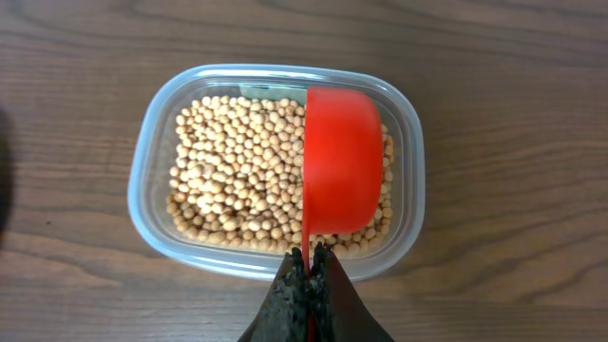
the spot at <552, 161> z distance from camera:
0.24 metres
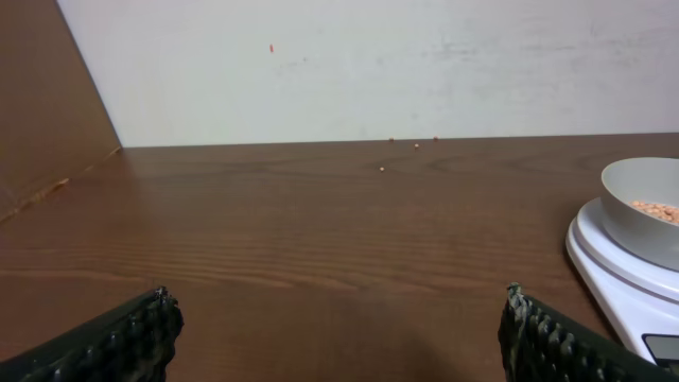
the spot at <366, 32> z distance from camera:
0.52 metres
